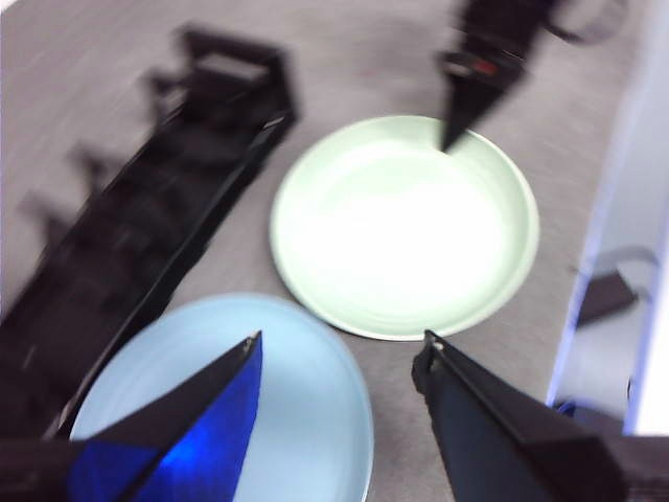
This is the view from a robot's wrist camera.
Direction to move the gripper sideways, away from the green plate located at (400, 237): left.
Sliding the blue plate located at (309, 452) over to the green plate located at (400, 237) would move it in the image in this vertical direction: up.
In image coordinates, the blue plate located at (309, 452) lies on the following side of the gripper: left.
